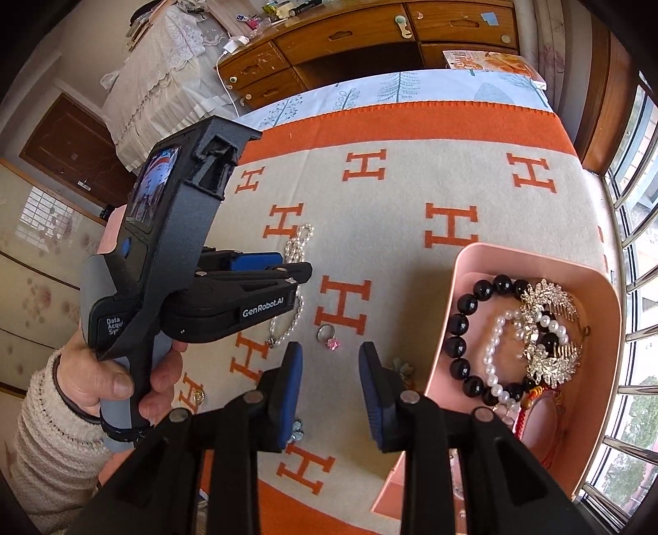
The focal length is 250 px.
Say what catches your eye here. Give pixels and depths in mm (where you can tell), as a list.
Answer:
- pearl bracelet [496, 362]
- pink tray [464, 263]: 147 mm
- silver hair comb [551, 367]
- black bead bracelet [460, 324]
- wooden desk [370, 37]
- pink stone [329, 336]: 205 mm

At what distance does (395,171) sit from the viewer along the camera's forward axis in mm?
226

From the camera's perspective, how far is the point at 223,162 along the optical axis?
0.101 m

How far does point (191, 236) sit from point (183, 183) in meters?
0.024

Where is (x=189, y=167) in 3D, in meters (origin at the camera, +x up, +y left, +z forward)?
(0.050, 0.061, 0.089)

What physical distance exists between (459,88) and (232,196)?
1.179 feet

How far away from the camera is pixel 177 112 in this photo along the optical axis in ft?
3.000

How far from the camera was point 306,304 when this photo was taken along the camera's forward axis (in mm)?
224

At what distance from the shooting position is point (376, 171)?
236 mm

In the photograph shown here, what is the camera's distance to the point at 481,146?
0.192 metres

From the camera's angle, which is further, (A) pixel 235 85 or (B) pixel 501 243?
(A) pixel 235 85

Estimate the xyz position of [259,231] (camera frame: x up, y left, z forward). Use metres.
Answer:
(0.060, 0.082, 0.280)

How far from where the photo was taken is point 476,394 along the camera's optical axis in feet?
0.434

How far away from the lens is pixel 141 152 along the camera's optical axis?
1279 mm

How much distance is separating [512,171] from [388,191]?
0.418 ft

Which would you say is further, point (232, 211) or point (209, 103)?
point (209, 103)

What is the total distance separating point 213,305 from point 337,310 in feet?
0.391

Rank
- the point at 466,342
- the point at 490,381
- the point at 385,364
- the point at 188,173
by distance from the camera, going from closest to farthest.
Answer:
the point at 188,173 → the point at 490,381 → the point at 466,342 → the point at 385,364
